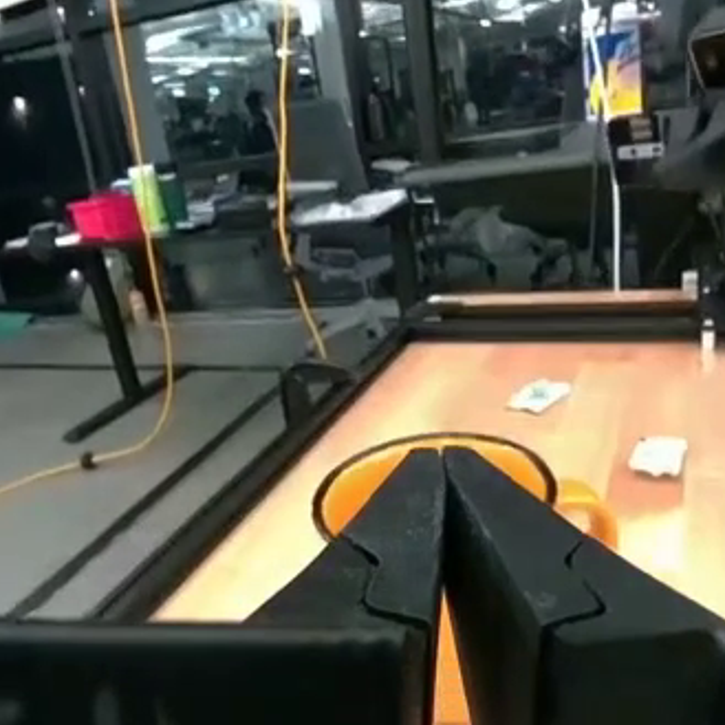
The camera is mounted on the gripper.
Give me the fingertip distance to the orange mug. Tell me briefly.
256 millimeters.
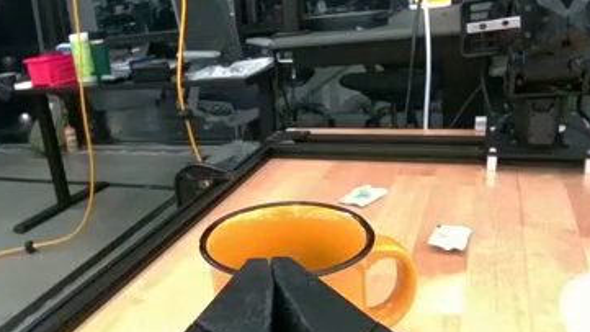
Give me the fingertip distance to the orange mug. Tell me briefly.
283 millimeters.
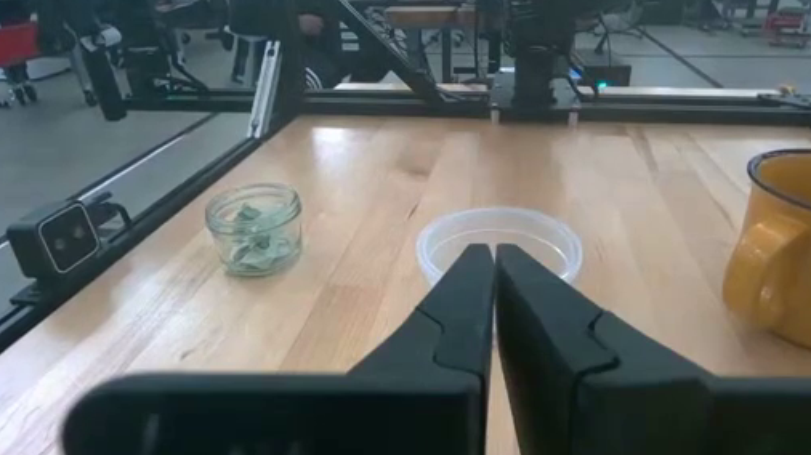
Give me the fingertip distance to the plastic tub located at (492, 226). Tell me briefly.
271 millimeters.
